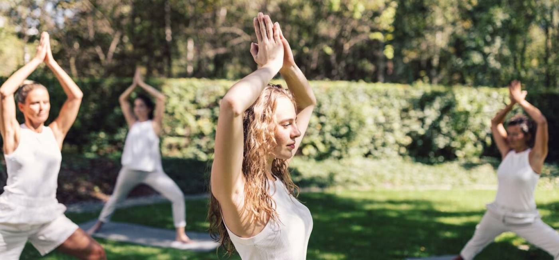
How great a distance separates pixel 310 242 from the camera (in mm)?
6363

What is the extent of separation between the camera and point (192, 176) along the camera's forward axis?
34.2 feet

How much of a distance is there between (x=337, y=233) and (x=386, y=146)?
701 cm

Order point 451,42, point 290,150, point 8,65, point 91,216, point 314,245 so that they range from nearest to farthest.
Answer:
point 290,150 → point 314,245 → point 91,216 → point 8,65 → point 451,42

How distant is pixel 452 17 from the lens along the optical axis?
1984cm

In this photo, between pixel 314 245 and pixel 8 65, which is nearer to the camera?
pixel 314 245

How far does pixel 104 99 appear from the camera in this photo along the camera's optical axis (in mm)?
12750

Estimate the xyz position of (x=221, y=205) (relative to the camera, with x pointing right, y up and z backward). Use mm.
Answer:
(-233, -304, -2043)

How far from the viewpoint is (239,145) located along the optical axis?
182 centimetres

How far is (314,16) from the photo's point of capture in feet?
61.7

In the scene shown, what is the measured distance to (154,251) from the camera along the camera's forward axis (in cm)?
592

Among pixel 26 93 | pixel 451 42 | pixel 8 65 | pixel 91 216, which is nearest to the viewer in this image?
pixel 26 93

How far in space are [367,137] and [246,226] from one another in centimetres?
1124

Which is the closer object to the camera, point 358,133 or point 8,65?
point 358,133

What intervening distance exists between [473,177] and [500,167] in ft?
22.9

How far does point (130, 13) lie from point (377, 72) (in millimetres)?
10856

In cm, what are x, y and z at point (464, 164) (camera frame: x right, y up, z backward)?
(472, -88, -1302)

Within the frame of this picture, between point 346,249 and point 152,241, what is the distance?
2.38 metres

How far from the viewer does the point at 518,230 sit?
4.72m

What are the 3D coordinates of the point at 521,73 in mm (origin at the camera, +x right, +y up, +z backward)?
(8635, 2015, -18156)

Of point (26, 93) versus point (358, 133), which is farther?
point (358, 133)

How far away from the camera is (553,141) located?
14.5 m

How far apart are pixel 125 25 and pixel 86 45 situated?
161 centimetres
